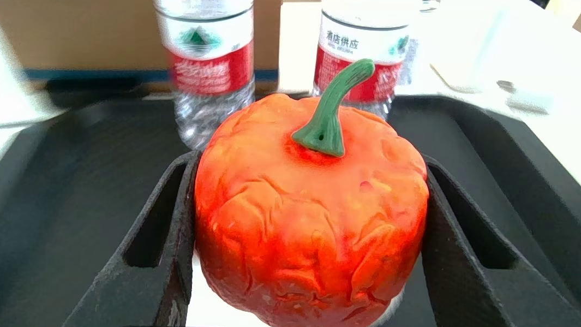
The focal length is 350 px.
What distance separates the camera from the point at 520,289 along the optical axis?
0.233 feet

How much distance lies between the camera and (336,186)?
0.286ft

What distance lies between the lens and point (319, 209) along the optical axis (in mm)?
82

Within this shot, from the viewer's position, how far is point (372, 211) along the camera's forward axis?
8.4cm

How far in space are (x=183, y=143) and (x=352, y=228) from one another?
0.836 ft

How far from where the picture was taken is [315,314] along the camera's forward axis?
0.280ft

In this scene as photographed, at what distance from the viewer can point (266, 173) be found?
0.287 ft

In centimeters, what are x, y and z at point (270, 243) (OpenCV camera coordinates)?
(-0.5, 1.9, 8.1)

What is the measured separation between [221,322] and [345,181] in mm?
149

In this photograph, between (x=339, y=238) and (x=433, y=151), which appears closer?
(x=339, y=238)

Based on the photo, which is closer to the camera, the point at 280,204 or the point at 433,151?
the point at 280,204

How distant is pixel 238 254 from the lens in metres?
0.08

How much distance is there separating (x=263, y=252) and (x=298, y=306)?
0.02 meters

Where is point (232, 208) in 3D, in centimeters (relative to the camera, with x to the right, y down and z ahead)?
(-1.4, 1.1, 8.4)

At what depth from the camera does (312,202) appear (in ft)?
0.27

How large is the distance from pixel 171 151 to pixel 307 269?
24.9 centimetres
